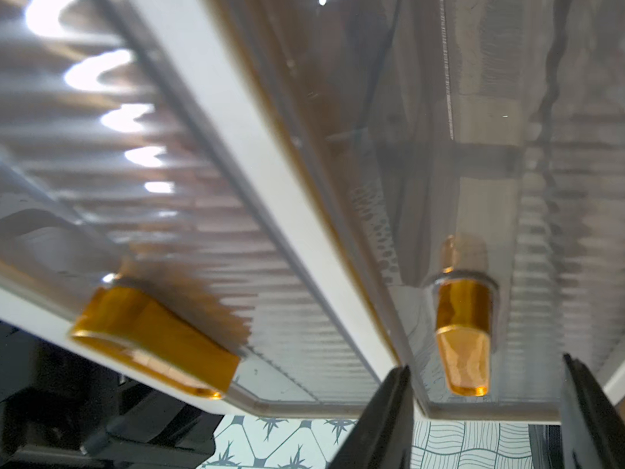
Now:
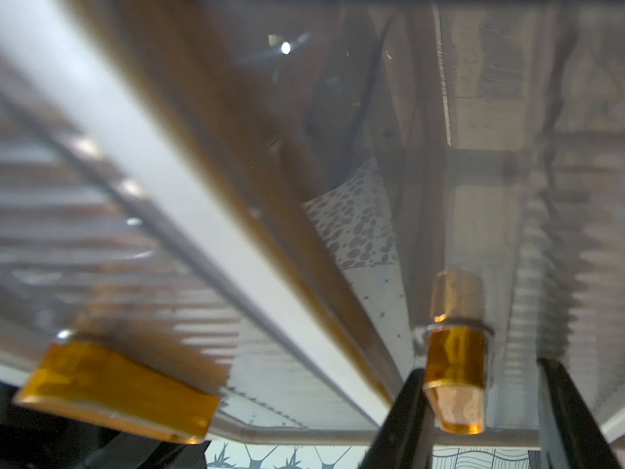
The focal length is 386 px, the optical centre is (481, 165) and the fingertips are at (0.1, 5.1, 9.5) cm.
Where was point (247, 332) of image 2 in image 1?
[273, 277]
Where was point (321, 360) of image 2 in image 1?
[339, 306]
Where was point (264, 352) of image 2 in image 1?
[286, 301]
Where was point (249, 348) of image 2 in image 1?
[273, 296]
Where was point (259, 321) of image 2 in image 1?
[289, 257]
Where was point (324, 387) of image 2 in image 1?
[338, 338]
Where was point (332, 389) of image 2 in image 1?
[345, 341]
